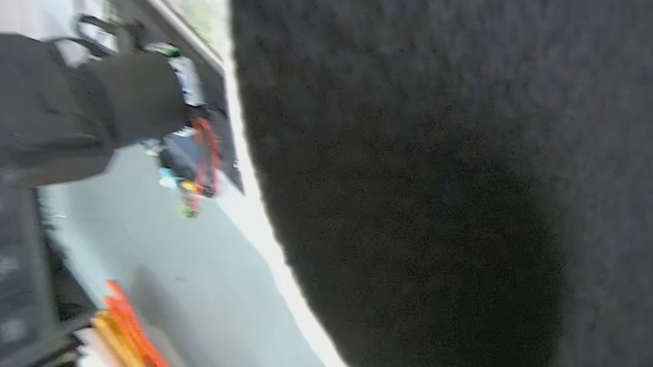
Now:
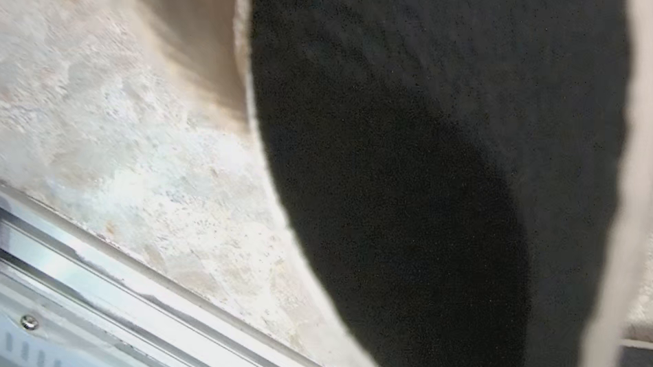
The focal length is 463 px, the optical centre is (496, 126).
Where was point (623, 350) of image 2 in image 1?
out of view
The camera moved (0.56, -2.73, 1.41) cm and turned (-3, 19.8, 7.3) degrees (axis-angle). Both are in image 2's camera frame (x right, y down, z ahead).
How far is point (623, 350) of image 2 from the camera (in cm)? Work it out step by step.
Match in image 1: out of view, so can't triangulate
Depth ≈ 21.8 cm
